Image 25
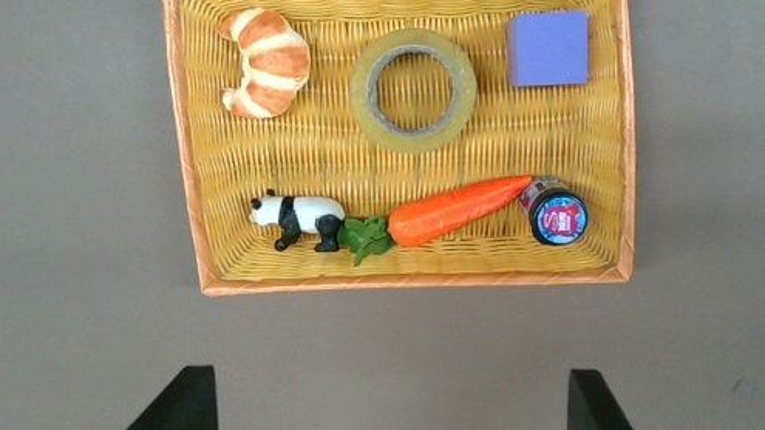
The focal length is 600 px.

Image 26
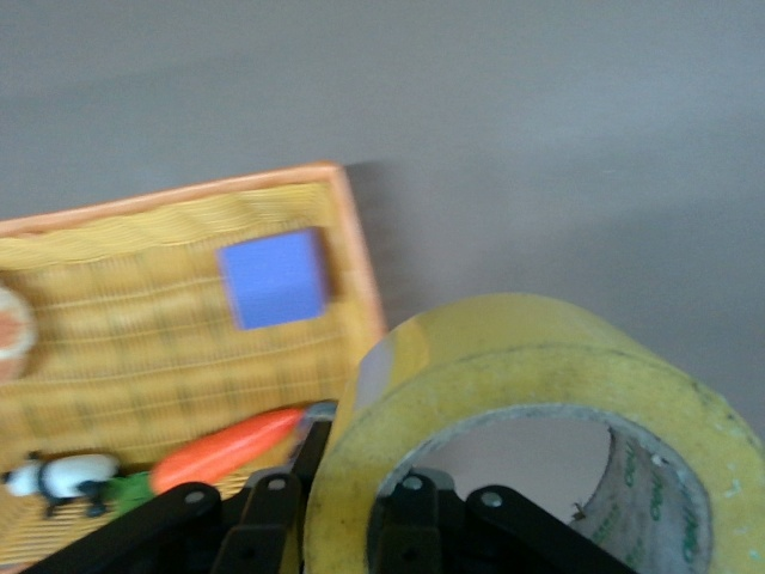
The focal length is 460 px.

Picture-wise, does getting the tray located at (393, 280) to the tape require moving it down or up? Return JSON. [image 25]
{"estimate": "up"}
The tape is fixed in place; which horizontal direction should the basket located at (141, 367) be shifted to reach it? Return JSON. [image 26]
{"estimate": "right"}
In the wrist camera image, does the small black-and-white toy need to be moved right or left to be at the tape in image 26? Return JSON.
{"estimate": "right"}
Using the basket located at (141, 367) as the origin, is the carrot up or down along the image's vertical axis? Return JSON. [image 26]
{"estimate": "down"}
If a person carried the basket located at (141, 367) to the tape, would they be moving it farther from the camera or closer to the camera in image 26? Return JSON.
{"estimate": "closer"}
